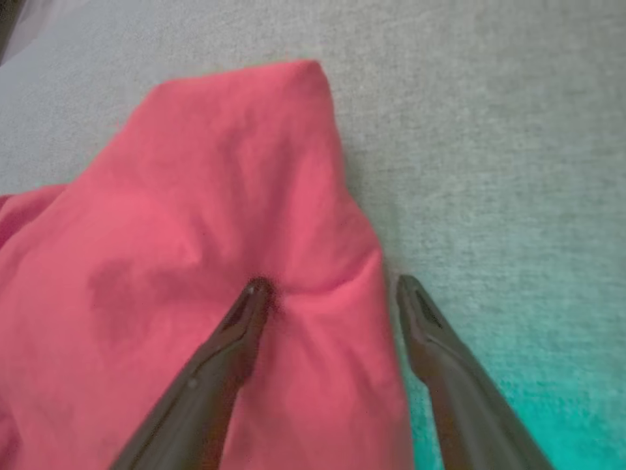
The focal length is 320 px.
Along the camera's viewing axis, the surface at <83, 65> is 23.8 cm out.
Looking through the camera, the surface at <624, 115> is about 7.8 cm away.
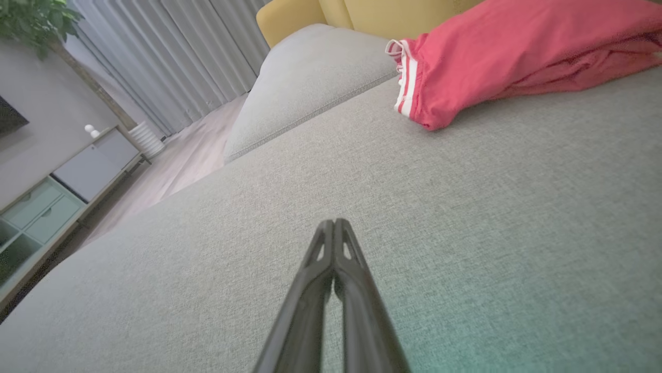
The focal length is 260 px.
Along the camera's viewing axis, the surface at <231, 86> is 335.8 cm out.
Looking through the camera, the surface at <271, 246> is about 21.0 cm away.
